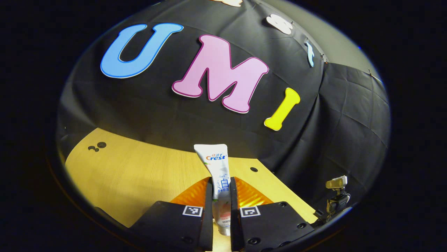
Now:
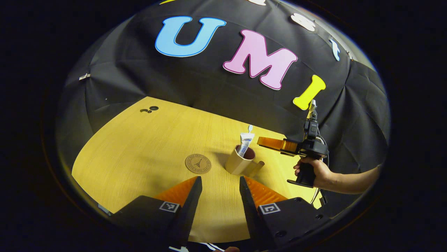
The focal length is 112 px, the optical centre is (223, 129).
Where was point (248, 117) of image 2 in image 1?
hidden
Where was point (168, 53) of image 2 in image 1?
[110, 73]
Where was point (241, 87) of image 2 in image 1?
[199, 115]
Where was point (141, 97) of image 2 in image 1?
[91, 129]
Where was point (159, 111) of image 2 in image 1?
[107, 149]
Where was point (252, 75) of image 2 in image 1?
[211, 98]
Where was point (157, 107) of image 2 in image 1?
[105, 144]
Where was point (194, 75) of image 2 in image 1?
[140, 102]
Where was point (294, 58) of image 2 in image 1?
[265, 69]
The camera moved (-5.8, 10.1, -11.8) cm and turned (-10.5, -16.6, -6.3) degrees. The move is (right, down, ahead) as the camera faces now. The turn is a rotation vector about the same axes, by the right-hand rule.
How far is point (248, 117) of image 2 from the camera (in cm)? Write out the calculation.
In image 1: hidden, so can't triangulate
Depth by eye: about 72.0 cm
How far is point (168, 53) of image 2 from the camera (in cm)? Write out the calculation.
In image 1: (110, 73)
Lens distortion: too large to triangulate
Depth by eye: about 40.1 cm
